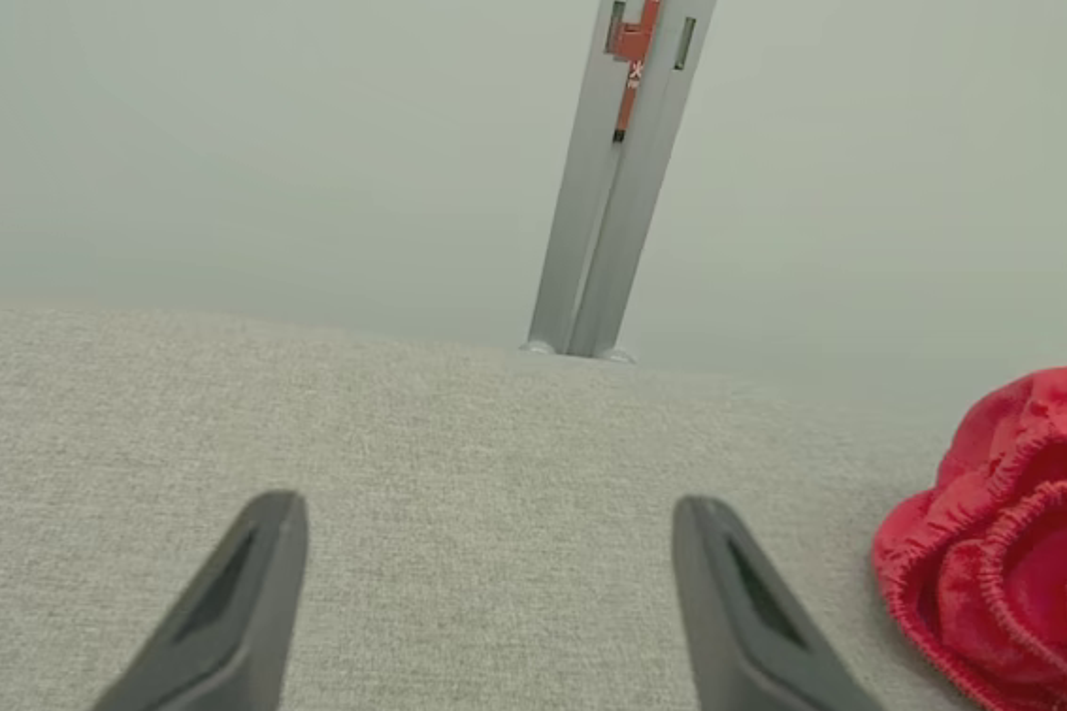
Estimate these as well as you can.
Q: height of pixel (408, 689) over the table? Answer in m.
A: 0.000 metres
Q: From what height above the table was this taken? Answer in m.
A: 0.186 metres
